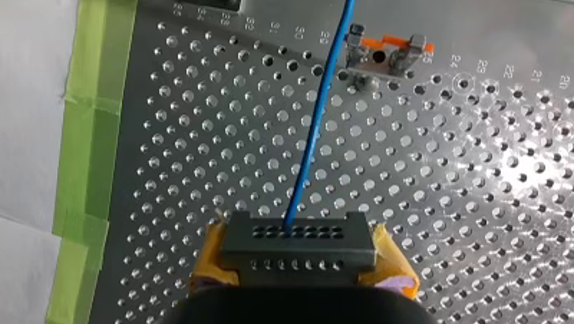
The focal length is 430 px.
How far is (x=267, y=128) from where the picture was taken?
0.353 metres

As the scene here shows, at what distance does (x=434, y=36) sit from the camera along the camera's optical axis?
32.9 centimetres

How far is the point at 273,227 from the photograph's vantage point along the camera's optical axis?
12.6 cm

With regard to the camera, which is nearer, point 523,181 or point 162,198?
point 523,181

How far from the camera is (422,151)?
1.106 feet

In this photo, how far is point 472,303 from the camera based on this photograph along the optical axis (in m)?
0.344

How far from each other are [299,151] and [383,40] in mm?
178

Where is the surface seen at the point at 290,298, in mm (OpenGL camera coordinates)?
(1, -26, -80)

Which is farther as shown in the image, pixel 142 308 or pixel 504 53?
pixel 142 308

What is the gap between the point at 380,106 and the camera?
338 millimetres

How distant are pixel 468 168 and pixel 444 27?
4.24 inches

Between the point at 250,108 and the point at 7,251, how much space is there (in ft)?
0.863

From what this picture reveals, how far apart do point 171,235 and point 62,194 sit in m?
0.104

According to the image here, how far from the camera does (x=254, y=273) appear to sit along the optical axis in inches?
4.64

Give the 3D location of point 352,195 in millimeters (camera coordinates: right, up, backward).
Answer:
(53, -28, -351)

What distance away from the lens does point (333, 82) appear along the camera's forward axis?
341mm
